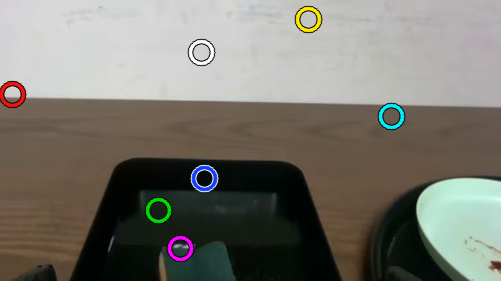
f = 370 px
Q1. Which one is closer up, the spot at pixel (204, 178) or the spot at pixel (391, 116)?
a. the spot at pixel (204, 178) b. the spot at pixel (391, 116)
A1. a.

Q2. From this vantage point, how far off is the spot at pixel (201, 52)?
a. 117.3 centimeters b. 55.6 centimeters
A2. b.

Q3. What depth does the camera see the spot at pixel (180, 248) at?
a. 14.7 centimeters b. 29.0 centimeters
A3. b.

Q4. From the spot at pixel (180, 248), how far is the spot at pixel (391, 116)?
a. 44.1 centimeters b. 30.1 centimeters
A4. a.

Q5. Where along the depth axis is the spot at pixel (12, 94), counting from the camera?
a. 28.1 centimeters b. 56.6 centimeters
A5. b.

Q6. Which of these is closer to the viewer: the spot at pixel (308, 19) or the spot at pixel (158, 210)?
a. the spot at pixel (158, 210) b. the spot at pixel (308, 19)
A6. a.

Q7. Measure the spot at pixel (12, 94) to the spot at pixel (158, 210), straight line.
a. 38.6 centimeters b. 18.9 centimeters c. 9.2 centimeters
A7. a.

